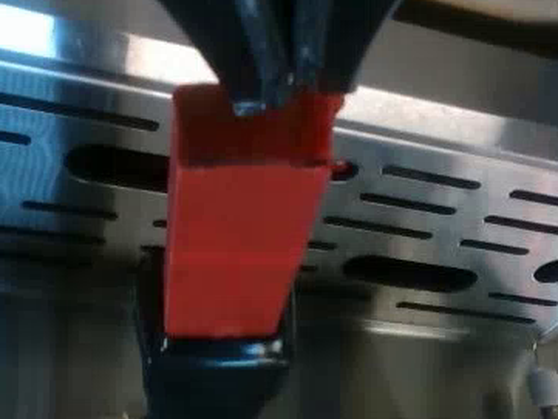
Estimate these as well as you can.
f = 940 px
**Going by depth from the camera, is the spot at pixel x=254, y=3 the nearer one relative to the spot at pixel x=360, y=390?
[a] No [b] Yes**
[b]

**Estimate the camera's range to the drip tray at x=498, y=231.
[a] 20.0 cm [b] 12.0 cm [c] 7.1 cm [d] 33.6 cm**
[d]

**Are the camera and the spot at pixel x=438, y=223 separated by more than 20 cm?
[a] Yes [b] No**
[a]

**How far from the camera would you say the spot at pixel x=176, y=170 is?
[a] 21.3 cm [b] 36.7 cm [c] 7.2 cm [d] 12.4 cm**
[d]

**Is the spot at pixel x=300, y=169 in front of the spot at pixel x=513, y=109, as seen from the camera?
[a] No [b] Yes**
[b]

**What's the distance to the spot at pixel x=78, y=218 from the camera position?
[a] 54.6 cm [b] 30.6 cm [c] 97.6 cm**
[b]

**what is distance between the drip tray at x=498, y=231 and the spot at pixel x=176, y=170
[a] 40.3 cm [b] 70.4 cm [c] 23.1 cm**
[c]

